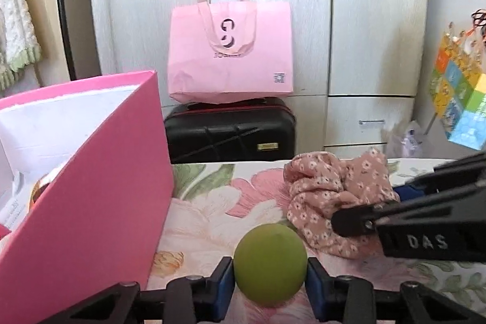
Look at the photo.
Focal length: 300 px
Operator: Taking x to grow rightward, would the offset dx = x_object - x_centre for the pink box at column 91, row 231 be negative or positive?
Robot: negative
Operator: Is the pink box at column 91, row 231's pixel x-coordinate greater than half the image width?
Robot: no
